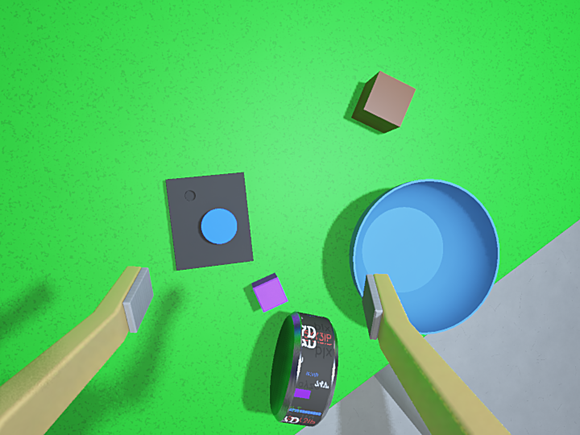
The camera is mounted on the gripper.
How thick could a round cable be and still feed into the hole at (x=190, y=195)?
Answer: 0.01 meters
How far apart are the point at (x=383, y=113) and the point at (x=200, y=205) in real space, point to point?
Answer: 0.17 meters
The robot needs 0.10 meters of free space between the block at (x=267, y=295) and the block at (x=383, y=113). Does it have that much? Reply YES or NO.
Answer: YES
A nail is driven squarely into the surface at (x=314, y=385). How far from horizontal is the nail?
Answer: 85 degrees
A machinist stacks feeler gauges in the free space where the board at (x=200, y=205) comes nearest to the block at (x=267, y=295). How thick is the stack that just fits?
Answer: 0.02 meters
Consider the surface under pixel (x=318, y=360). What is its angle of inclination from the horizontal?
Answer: 30 degrees
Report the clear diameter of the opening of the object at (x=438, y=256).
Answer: 0.13 meters
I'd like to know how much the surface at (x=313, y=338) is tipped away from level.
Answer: 51 degrees
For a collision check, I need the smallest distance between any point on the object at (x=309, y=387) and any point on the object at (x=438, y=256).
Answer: 0.03 meters
